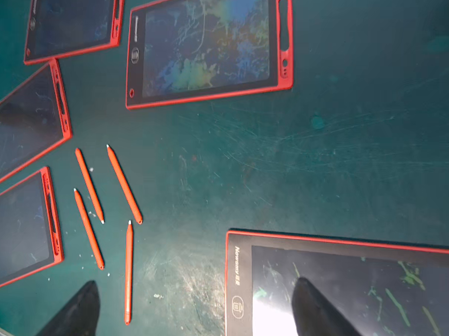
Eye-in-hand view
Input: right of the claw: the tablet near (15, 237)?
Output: No.
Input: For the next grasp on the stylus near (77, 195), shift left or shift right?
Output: Left.
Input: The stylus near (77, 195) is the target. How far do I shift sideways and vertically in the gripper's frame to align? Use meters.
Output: Left: 0.174 m, down: 0.130 m.
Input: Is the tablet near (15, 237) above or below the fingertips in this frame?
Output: Above.
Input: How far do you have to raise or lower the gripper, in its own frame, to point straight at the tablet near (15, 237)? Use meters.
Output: Down: 0.216 m.
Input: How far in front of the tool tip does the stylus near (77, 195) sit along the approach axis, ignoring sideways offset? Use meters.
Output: About 0.249 m.
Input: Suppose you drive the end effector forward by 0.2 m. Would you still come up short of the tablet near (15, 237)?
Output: Yes.
